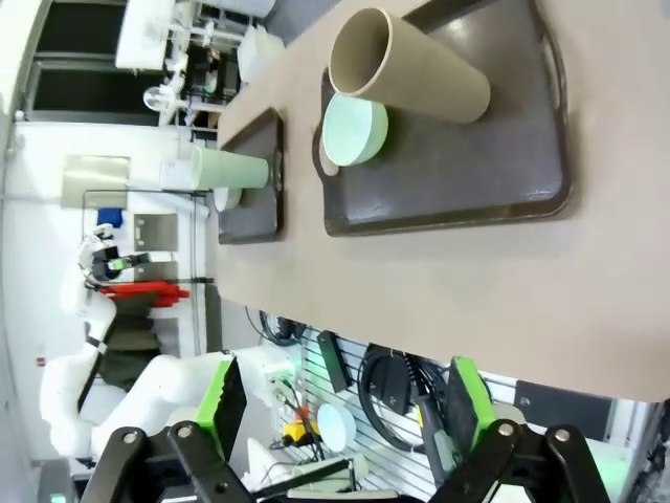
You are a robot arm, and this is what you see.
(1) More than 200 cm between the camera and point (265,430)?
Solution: Yes
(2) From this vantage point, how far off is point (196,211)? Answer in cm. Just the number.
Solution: 426
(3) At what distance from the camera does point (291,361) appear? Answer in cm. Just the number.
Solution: 102
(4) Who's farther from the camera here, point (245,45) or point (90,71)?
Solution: point (90,71)
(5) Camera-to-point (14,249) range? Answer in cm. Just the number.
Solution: 297
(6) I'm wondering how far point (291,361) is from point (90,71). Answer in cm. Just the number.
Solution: 434
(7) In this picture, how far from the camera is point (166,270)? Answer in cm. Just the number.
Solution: 404
